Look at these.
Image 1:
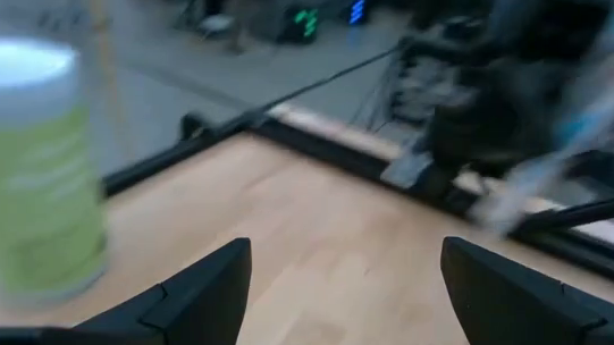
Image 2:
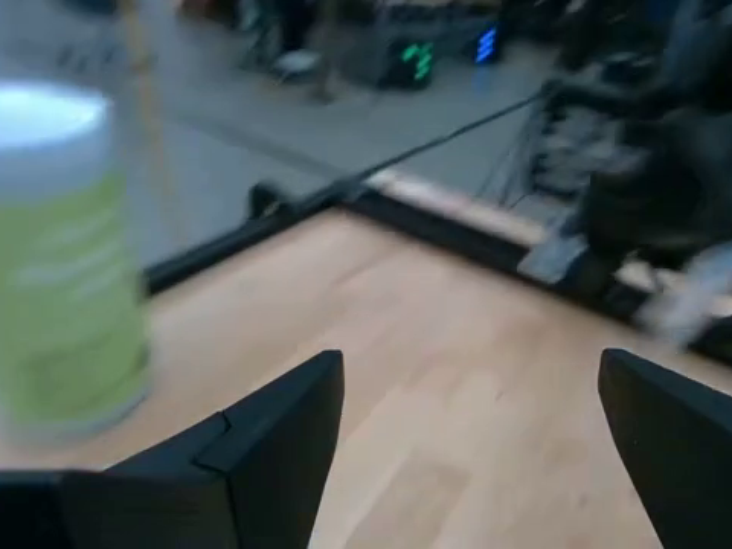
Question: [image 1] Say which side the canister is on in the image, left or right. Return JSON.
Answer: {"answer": "left"}

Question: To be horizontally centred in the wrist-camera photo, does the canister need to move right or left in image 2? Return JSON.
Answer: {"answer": "right"}

